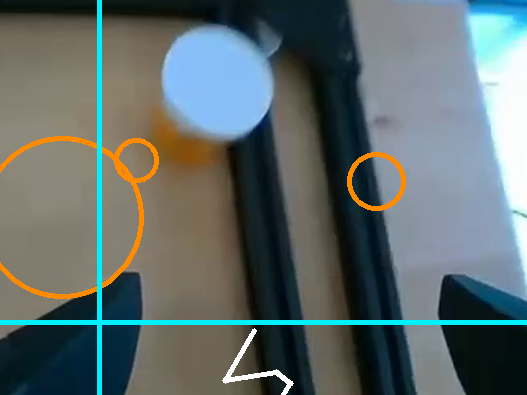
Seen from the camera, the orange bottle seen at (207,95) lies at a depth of 8 inches.
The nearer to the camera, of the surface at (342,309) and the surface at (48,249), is the surface at (48,249).
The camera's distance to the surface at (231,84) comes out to 8 inches.
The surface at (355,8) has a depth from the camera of 12 inches.
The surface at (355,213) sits 10 inches from the camera.
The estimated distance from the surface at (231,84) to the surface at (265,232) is 3 inches.
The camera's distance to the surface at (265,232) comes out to 10 inches.
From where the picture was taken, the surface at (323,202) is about 11 inches away.
